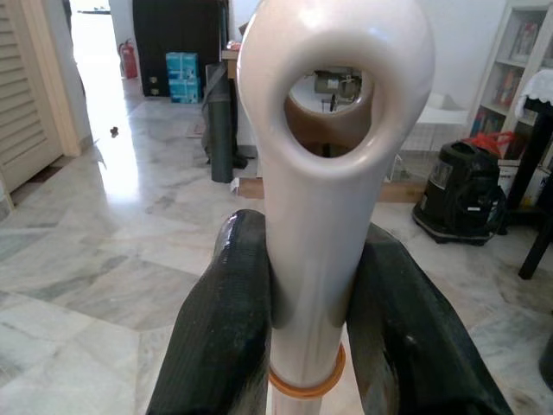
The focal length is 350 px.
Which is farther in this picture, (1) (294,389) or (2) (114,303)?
(2) (114,303)

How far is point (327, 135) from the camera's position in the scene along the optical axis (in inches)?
2.62

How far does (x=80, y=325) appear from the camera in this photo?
3.590 feet

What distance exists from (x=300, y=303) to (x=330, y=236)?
20 mm

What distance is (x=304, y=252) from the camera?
68 millimetres

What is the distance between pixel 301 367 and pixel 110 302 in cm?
126.2

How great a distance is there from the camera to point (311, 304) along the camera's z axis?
7.7 centimetres

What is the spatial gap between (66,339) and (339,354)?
1.194 metres

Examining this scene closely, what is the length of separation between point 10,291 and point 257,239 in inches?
58.04

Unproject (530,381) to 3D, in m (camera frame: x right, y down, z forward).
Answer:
(0.722, 0.508, 1.019)

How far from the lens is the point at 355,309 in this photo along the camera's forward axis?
0.084 metres

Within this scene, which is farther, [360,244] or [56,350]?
[56,350]

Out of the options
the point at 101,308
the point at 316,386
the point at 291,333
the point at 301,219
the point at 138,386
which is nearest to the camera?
the point at 301,219

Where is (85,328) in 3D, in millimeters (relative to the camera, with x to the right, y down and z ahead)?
(-605, 379, 1086)

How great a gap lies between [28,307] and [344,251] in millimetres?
1401

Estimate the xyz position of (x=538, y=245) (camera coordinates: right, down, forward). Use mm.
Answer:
(1005, 153, 1370)

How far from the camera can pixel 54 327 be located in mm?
1083

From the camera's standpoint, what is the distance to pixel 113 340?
105.4 cm

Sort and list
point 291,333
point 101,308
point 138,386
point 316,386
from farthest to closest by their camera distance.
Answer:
point 101,308 → point 138,386 → point 316,386 → point 291,333

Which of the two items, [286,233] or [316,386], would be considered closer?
[286,233]

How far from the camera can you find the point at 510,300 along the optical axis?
131.2 cm

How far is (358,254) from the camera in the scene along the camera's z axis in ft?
0.242

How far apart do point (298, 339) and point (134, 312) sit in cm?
121.0
